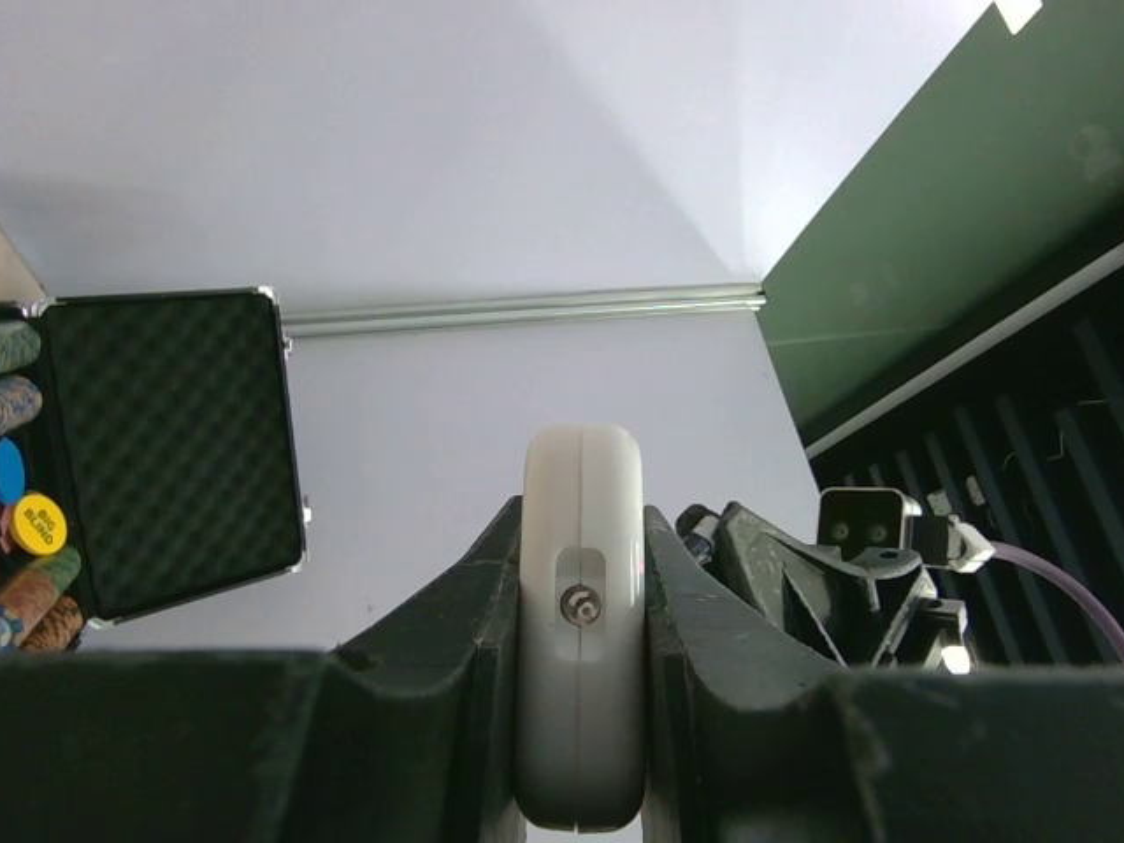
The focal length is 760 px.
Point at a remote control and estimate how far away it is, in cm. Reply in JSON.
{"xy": [580, 633], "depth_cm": 9.5}
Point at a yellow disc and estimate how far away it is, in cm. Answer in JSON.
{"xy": [37, 522], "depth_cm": 60.7}
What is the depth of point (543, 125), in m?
0.778
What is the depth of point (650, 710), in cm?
9.8
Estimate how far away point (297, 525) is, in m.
0.804
